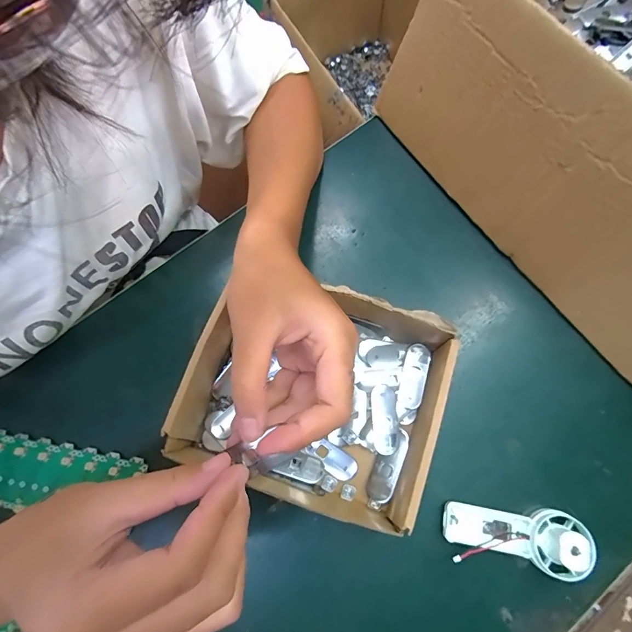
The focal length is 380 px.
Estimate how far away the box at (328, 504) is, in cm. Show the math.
Edge pixels: (190, 358), (439, 431)
True size ≈ 18.6 cm
Size in pixels = √((439 − 190)² + (431 − 358)²) = 259 px
Distance = focal length × true size ÷ size in pixels = 380 × 18.6 ÷ 259 = 27.3 cm
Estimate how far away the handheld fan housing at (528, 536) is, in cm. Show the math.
Edge pixels: (443, 506), (596, 559)
True size ≈ 10.8 cm
Size in pixels = √((596 − 443)² + (559 − 506)²) = 162 px
Distance = focal length × true size ÷ size in pixels = 380 × 10.8 ÷ 162 = 25.3 cm
